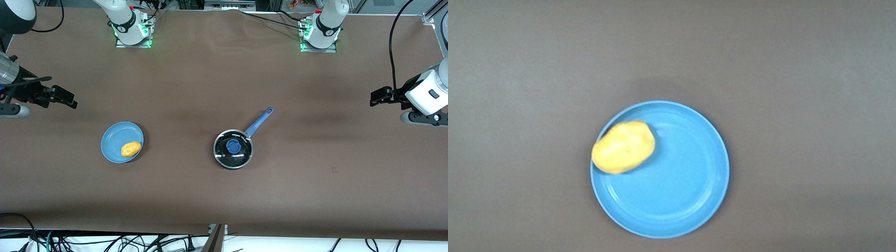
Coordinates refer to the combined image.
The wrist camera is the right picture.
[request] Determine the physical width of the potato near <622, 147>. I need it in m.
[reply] 0.09m
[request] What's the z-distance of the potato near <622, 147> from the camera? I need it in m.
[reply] That's 0.50m.
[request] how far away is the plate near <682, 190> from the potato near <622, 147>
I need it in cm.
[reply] Around 12cm, point to point.
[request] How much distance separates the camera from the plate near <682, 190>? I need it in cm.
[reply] I'd say 55cm.
